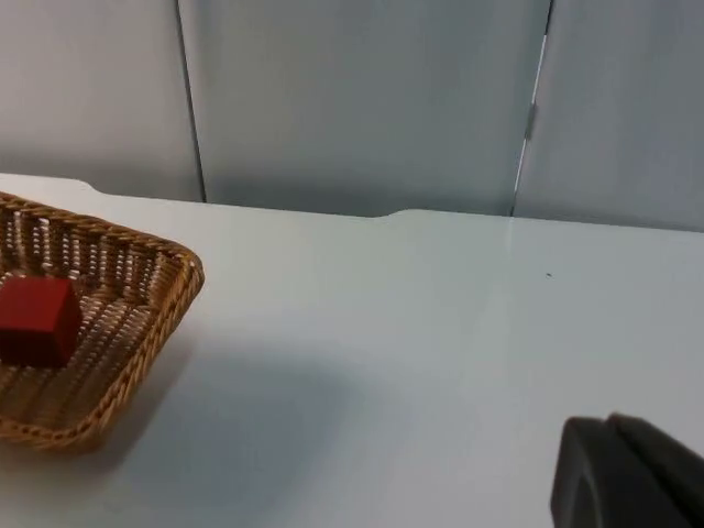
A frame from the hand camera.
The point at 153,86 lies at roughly 82.1 cm from the camera.
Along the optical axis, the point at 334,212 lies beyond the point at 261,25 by 13.2 cm.
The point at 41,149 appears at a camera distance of 89.8 cm.
